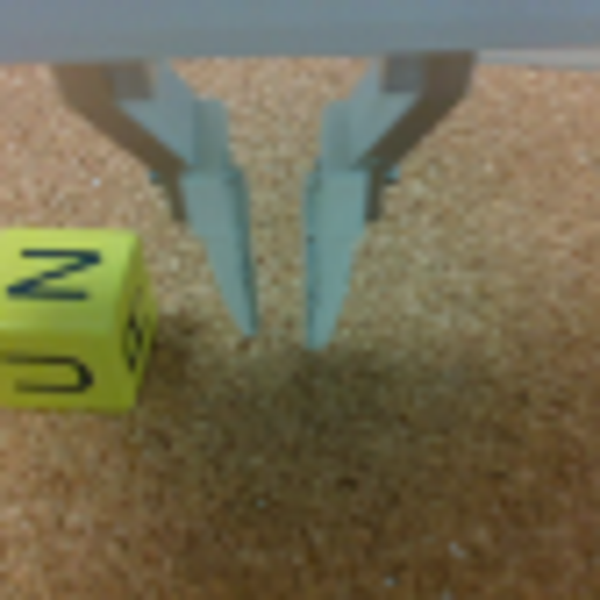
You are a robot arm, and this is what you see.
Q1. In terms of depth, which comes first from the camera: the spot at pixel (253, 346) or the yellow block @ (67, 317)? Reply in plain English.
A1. That would be the yellow block @ (67, 317).

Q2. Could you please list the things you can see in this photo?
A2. The photo shows a pair of gripper fingers and a yellow lettered block on a speckled brown surface.

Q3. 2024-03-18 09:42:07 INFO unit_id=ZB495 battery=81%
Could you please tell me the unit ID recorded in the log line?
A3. The unit ID recorded in the log line is ZB495.

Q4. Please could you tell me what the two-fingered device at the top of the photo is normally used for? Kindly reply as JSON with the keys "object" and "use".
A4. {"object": "gripper", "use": "grasping and holding objects"}

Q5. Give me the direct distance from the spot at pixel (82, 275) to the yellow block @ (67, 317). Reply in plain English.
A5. Somewhere around 0.013 meters.

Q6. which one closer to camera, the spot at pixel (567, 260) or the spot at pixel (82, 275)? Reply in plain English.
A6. Going with the spot at pixel (82, 275).

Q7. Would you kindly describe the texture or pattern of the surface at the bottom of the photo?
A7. It has a grainy, speckled pattern in shades of brown and tan, much like cork.

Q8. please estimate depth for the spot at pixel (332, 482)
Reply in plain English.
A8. Roughly 0.186 meters.

